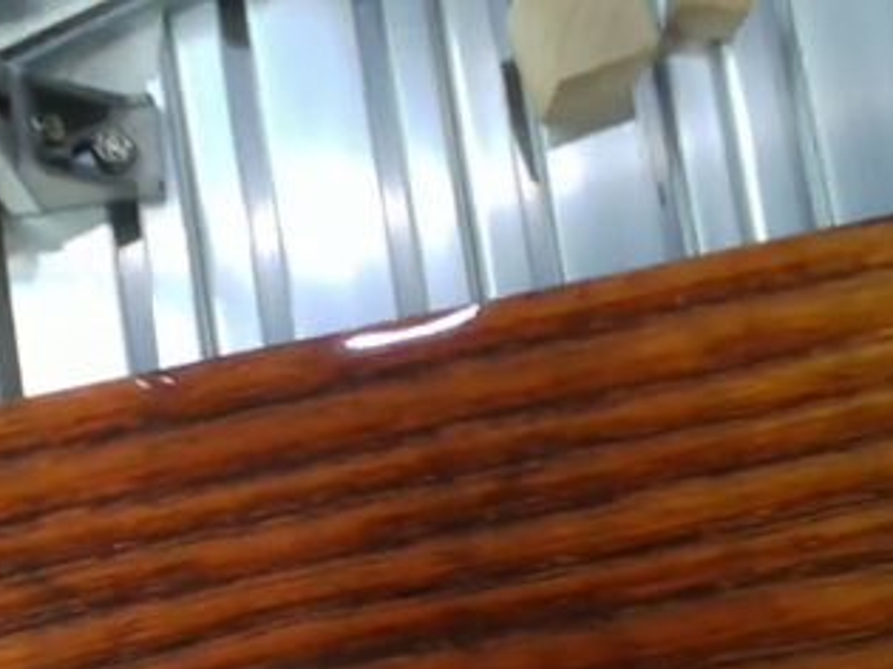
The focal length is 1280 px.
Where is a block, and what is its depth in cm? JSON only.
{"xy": [565, 46], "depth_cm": 35.1}
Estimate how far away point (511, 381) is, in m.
0.369
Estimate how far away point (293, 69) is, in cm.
38.1
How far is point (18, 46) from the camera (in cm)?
36.5
